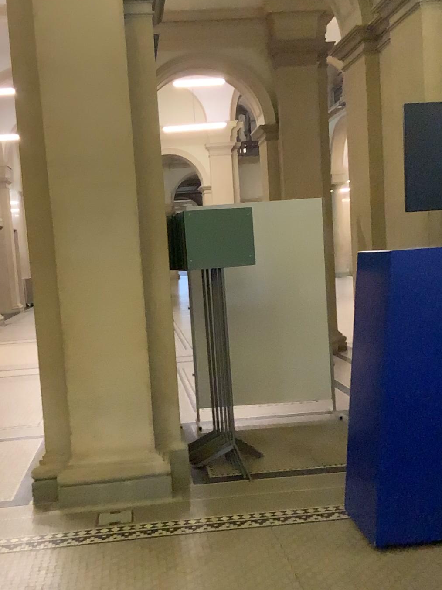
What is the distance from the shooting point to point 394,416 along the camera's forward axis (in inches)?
133

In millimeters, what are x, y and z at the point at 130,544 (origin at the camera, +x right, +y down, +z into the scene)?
(-479, 1314, 3616)

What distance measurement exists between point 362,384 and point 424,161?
1.17m

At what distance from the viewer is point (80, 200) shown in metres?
4.23

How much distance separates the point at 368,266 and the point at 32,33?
2446 mm

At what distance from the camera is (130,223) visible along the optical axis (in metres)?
4.37

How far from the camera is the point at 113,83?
4.22 meters

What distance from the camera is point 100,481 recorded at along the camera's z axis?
4.33m

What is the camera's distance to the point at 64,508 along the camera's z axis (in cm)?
409

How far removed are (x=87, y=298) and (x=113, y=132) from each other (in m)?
1.03

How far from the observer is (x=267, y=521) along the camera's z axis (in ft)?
12.6

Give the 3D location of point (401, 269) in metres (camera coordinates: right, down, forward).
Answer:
(0.86, -0.12, 3.36)

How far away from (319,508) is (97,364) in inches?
62.5

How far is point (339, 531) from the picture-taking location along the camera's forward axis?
144 inches

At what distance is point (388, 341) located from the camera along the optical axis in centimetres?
337

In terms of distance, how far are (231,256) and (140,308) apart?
31.0 inches

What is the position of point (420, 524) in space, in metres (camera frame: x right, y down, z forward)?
(0.98, 1.13, 3.44)

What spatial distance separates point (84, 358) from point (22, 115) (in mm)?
1533
